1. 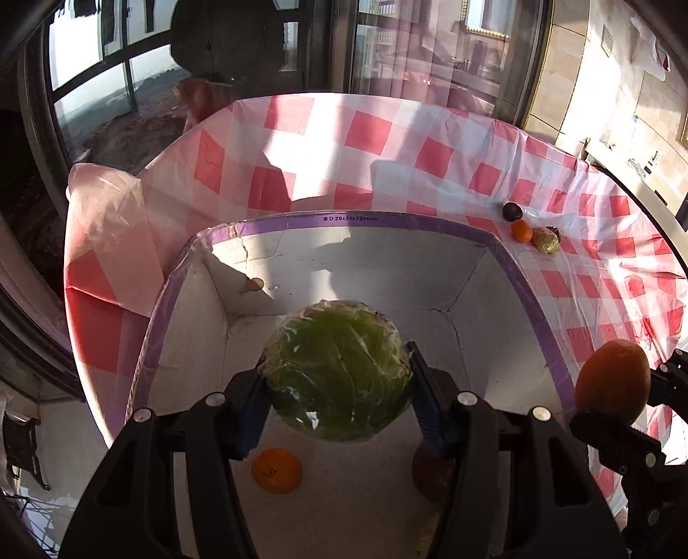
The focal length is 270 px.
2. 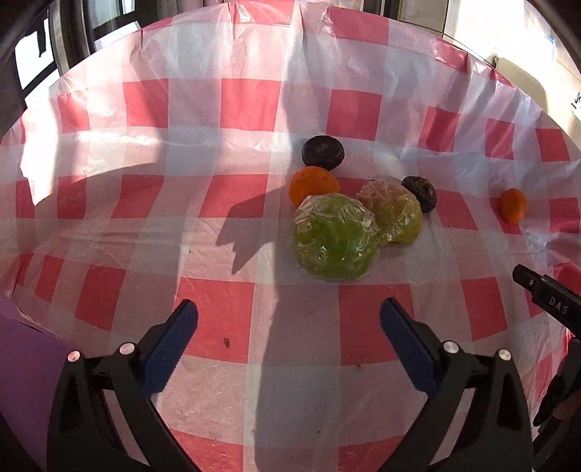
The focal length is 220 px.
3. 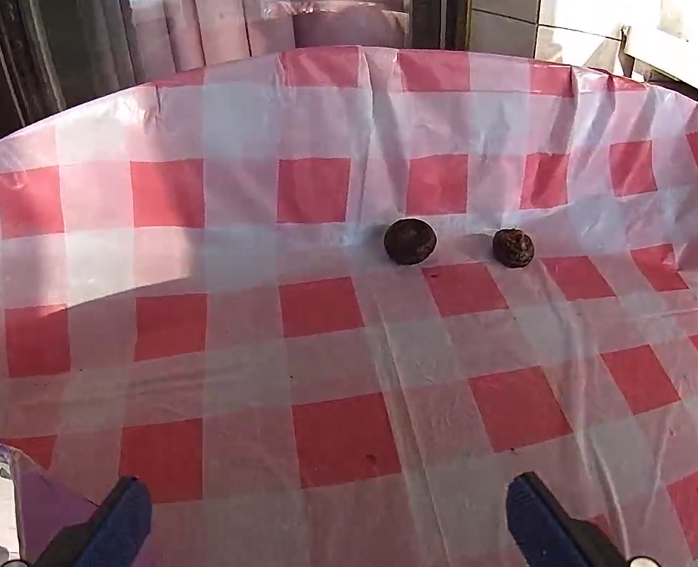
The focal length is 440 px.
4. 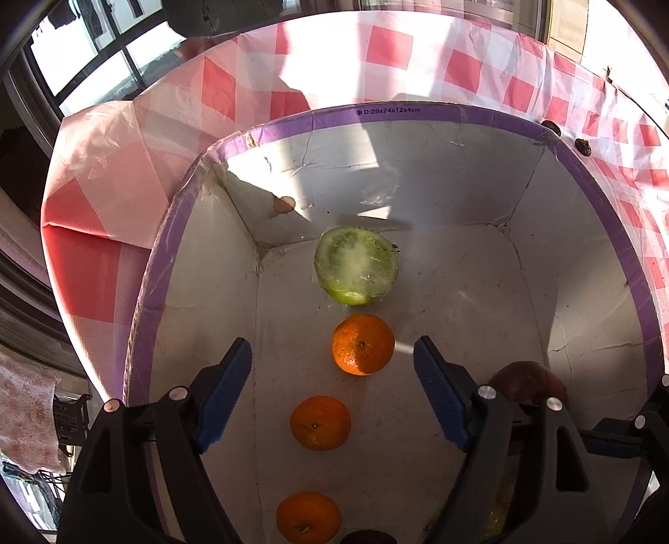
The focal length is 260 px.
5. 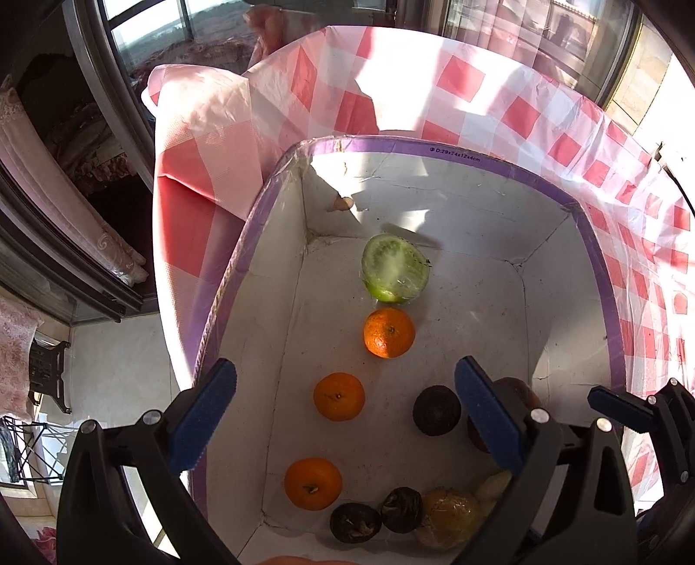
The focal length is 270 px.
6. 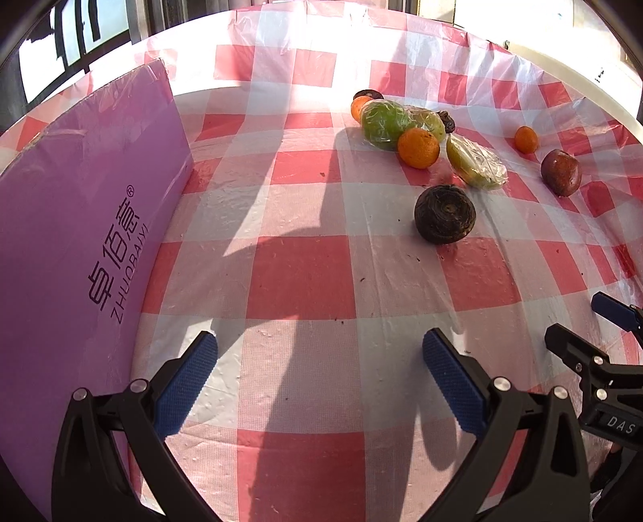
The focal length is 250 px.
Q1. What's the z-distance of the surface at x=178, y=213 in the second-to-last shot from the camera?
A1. 9.7 centimetres.

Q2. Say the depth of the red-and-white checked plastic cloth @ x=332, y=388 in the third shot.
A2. 26.8 centimetres.

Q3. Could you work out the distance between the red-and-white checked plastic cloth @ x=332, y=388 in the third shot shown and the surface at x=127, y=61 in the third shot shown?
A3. 48.5 centimetres.

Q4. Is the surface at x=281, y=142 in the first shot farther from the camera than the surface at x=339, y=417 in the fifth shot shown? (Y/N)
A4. Y.

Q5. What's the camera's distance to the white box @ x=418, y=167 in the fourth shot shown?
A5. 16.8 centimetres.

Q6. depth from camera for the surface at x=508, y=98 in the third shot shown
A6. 32.6 centimetres.

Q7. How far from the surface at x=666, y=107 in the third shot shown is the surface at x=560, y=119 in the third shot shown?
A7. 14.6 centimetres.

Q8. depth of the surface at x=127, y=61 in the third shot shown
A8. 45.5 centimetres.

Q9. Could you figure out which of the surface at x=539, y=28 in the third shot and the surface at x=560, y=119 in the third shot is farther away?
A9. The surface at x=539, y=28 in the third shot.

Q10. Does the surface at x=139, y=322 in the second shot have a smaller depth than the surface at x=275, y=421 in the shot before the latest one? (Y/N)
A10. Y.

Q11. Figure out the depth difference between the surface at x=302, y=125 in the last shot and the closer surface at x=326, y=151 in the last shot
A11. 4.0 centimetres.

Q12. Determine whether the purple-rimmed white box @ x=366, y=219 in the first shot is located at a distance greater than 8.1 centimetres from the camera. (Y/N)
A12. Y.

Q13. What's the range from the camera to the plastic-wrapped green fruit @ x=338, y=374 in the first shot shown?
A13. 8.0 centimetres.

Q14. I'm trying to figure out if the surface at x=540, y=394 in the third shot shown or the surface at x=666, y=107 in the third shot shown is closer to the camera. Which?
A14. The surface at x=540, y=394 in the third shot shown.

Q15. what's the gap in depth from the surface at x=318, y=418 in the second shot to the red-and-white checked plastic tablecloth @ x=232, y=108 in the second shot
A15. 8.5 centimetres.

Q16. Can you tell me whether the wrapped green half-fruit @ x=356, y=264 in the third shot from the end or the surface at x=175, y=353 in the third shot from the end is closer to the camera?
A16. The surface at x=175, y=353 in the third shot from the end.

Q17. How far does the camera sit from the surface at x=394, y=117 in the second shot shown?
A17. 19.5 centimetres.

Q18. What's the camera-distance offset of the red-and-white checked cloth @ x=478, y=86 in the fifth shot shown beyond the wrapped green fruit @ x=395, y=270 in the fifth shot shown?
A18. 3.5 centimetres.

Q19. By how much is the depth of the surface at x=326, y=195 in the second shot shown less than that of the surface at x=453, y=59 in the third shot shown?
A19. 16.4 centimetres.

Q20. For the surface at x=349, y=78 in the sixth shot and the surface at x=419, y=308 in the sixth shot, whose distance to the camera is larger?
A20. The surface at x=349, y=78 in the sixth shot.

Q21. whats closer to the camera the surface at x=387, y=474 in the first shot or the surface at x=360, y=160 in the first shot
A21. The surface at x=387, y=474 in the first shot.

